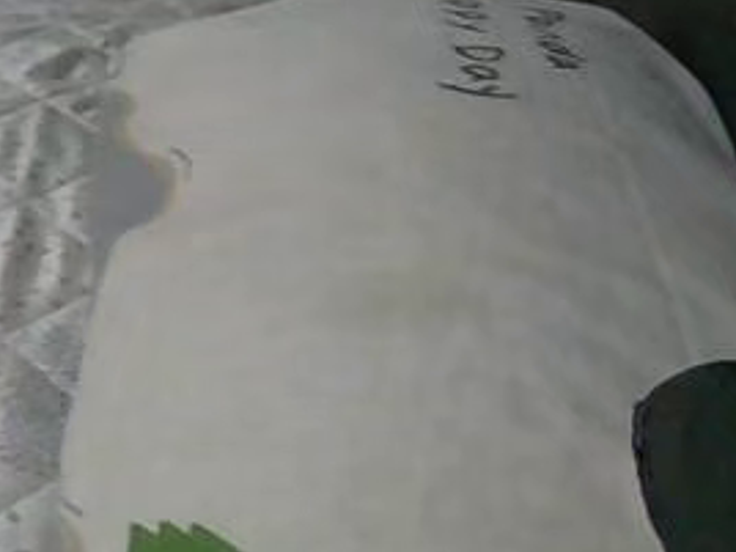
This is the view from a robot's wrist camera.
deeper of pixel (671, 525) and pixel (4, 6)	pixel (4, 6)
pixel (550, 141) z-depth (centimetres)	46.6
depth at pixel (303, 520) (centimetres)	32.8
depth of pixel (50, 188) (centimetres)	71.2
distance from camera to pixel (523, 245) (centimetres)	40.7
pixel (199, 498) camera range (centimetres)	34.7
